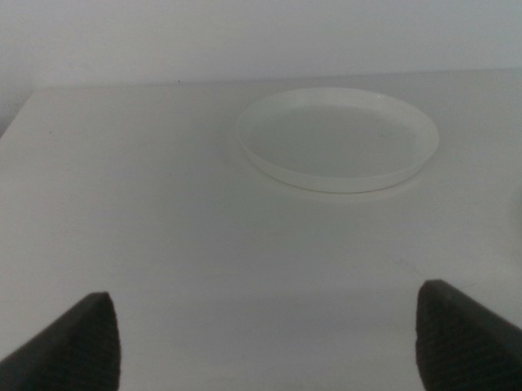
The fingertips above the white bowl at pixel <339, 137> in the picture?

No.

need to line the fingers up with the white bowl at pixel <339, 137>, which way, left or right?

It's right for the white bowl at pixel <339, 137>.

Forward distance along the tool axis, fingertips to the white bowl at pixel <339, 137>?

0.370 metres ahead.

